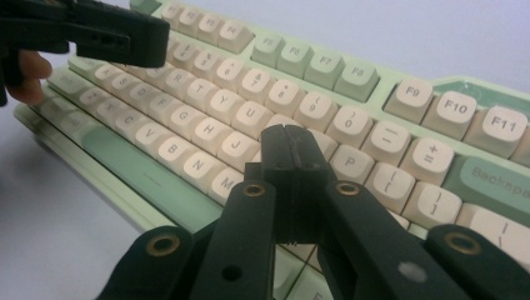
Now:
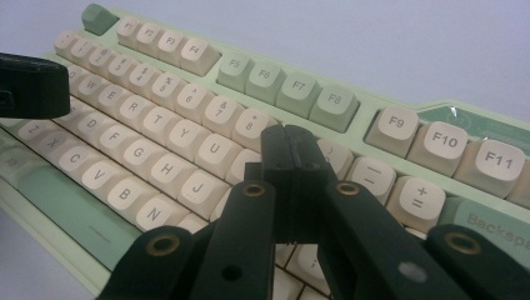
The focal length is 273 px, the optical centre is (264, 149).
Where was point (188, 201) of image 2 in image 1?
[227, 156]
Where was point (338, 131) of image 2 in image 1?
[359, 101]
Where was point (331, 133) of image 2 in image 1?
[353, 102]
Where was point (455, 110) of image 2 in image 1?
[467, 85]
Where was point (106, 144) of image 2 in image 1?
[155, 108]
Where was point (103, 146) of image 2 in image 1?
[152, 111]
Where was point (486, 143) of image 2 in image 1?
[493, 109]
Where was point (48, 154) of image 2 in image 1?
[105, 116]
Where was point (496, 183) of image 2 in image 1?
[501, 143]
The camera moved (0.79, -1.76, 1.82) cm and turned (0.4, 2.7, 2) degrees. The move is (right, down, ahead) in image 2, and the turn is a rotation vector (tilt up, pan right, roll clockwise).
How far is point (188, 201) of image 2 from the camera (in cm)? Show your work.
Same point in image 1: (227, 156)
Lens distortion: small
Corrected for the turn = (227, 156) rotated by (-0.4, -2.7, -2) degrees = (214, 159)
Disparity in y = 159 - 201 = -42 px
Pixels from centre = 159 - 149 = 10 px
Depth = (focal length * move down - pixels from centre * move ahead) / disparity = (273 * (-1.76) - 10 * 1.82) / (-42) = (-480.48 - 18.2) / (-42) = -498.68 / (-42) = 11.9 cm
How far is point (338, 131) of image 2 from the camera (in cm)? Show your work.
Same point in image 1: (359, 101)
Lens distortion: small
Corrected for the turn = (359, 101) rotated by (-0.4, -2.7, -2) degrees = (343, 101)
Disparity in y = 101 - 131 = -30 px
Pixels from centre = 101 - 149 = -48 px
Depth = (focal length * move down - pixels from centre * move ahead) / disparity = (273 * (-1.76) - (-48) * 1.82) / (-30) = (-480.48 - (-87.36)) / (-30) = -393.12 / (-30) = 13.1 cm
